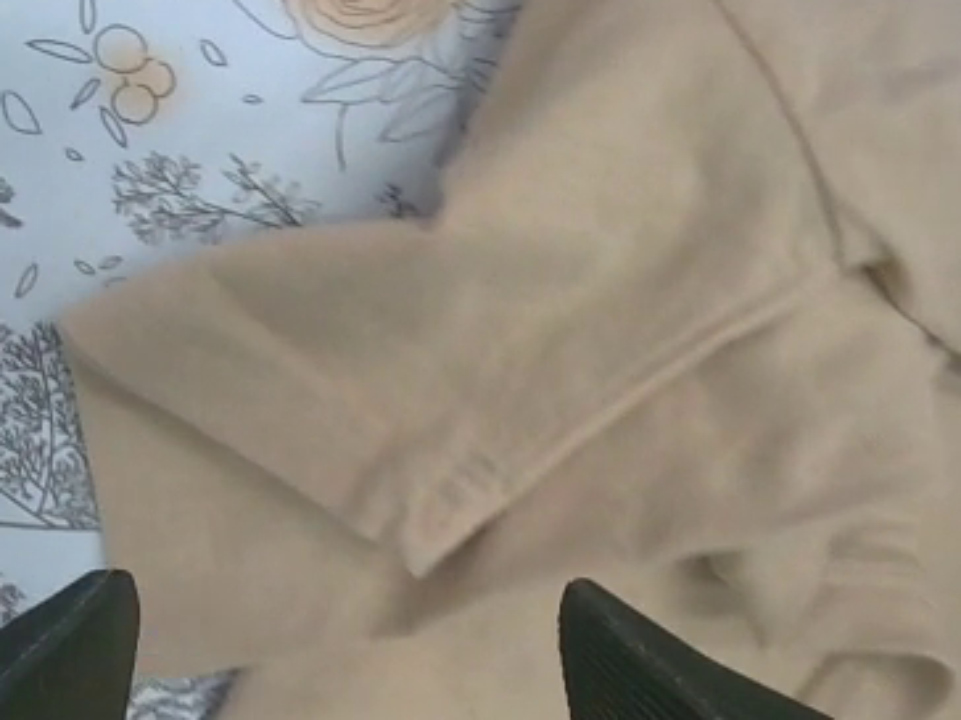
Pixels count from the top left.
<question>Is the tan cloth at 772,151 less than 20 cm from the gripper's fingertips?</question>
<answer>yes</answer>
